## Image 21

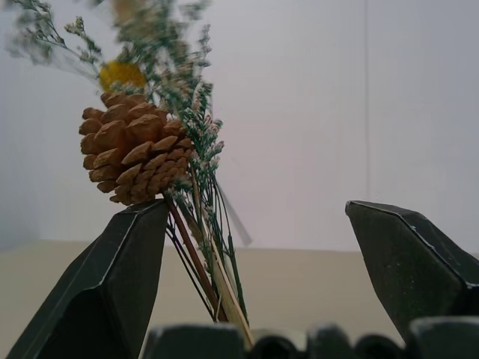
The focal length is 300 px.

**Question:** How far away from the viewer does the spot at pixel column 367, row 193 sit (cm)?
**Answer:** 56.0

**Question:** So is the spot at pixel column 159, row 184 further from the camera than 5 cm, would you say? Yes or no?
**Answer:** yes

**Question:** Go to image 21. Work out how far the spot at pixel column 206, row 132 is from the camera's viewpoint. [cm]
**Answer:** 14.4

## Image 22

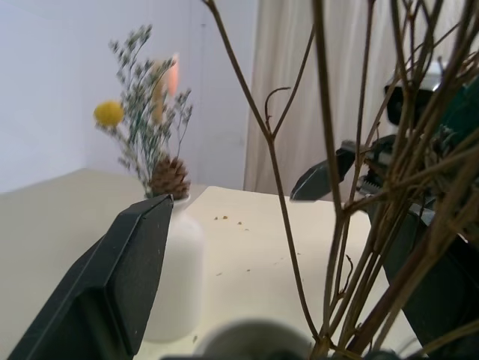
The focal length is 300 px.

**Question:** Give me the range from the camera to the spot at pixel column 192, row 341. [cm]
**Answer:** 29.7

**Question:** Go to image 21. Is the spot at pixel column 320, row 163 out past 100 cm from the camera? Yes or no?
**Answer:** no

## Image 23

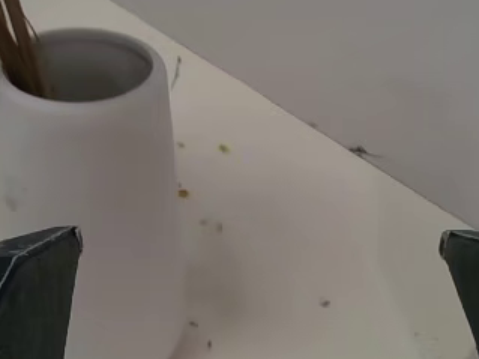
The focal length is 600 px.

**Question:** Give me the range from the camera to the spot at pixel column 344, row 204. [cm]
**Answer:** 38.3

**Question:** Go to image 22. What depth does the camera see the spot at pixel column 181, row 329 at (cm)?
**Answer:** 29.8

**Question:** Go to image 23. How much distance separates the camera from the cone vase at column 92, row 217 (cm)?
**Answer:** 19.8

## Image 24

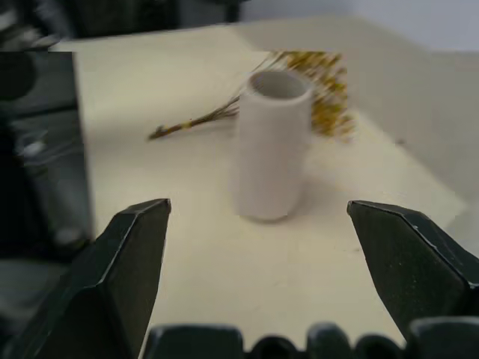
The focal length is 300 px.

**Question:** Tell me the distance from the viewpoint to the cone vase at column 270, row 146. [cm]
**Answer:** 24.6

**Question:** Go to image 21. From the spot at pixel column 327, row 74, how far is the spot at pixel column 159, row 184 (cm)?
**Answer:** 52.1

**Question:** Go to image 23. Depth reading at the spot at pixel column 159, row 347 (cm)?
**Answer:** 24.8

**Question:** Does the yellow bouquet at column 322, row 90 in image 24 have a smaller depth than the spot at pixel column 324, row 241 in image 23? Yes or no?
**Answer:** no

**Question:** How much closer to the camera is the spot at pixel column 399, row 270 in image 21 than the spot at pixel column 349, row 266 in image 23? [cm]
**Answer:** 26.5

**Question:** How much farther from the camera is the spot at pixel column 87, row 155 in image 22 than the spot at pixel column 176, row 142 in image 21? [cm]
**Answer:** 76.3

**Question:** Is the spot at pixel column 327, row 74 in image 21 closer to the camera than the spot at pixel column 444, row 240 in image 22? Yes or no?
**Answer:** no

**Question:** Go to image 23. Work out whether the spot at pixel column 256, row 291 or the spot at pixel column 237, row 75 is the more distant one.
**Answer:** spot at pixel column 237, row 75

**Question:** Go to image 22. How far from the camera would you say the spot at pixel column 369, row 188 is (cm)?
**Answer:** 23.5

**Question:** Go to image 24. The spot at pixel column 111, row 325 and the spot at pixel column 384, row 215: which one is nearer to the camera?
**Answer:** spot at pixel column 111, row 325

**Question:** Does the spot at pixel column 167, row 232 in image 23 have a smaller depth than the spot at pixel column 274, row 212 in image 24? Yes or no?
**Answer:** yes

